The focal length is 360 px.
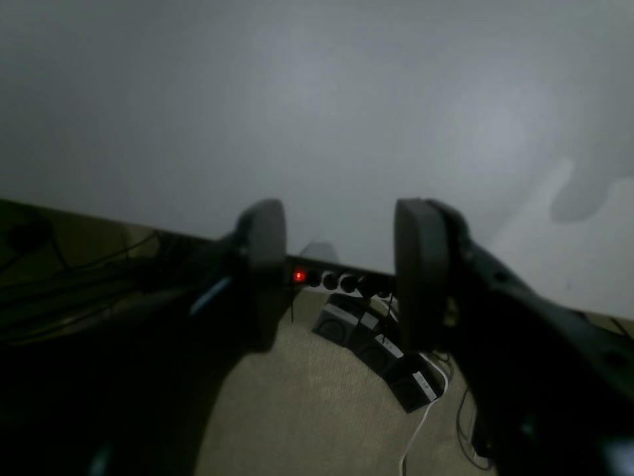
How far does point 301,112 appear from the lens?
0.565ft

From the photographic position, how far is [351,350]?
0.897 metres

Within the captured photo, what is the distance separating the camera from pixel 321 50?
17.0 cm

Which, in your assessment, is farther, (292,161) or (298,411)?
(298,411)

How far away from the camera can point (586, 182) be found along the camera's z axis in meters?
0.161

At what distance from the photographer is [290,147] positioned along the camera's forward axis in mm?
173

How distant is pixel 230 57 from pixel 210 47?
1.0cm

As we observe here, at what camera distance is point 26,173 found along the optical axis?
0.610 ft

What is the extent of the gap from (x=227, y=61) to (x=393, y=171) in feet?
0.308

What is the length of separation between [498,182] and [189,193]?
14.8 centimetres

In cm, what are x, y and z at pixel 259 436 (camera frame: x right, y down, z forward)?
(-15.0, 52.0, 95.1)

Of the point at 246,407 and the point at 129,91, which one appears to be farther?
the point at 246,407

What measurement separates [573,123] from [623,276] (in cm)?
7.9

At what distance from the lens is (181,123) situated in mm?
177

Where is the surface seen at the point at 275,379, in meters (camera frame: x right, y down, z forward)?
(-0.107, 0.368, 0.944)

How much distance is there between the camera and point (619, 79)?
158mm
